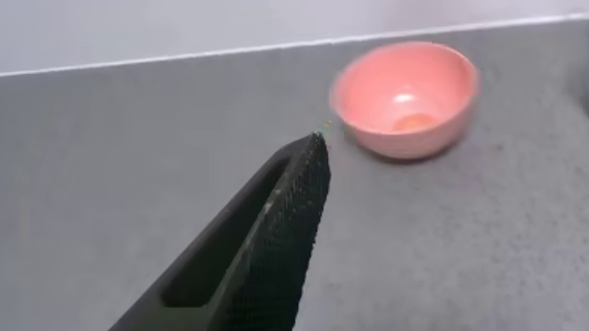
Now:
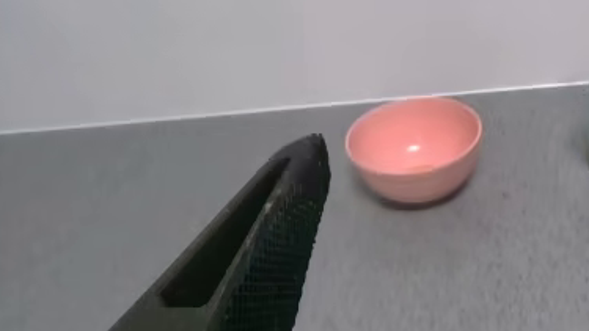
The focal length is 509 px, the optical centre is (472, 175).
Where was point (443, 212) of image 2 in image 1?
[438, 167]
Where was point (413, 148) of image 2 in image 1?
[404, 97]
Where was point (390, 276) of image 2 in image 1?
[388, 238]
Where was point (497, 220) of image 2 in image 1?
[493, 175]
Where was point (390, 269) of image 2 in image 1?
[387, 229]
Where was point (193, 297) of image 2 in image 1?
on the gripper
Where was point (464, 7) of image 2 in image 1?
out of view
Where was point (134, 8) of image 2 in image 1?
out of view
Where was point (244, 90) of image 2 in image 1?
[217, 30]
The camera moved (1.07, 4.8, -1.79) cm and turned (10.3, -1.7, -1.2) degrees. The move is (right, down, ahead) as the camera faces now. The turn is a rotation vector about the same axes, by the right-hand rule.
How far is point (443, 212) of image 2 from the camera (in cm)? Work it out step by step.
Match in image 1: (438, 167)
Lens distortion: small
Without the rotation = (438, 167) rotated by (-10.3, 1.7, 1.2) degrees = (452, 259)
Shift in y = 259 - 212 = 47 px
Pixels from centre = 259 - 175 = 84 px
Depth = (focal length * move down - pixels from centre * move ahead) / shift = (509 * 4.8 - 84 * (-1.79)) / 47 = (2443.2 - (-150.36)) / 47 = 2593.56 / 47 = 55.2 cm
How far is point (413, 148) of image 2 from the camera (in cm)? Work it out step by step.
Match in image 1: (404, 97)
Lens distortion: small
Without the rotation = (404, 97) rotated by (-10.3, 1.7, 1.2) degrees = (421, 188)
Shift in y = 188 - 148 = 40 px
Pixels from centre = 188 - 175 = 13 px
Depth = (focal length * move down - pixels from centre * move ahead) / shift = (509 * 4.8 - 13 * (-1.79)) / 40 = (2443.2 - (-23.27)) / 40 = 2466.47 / 40 = 61.7 cm
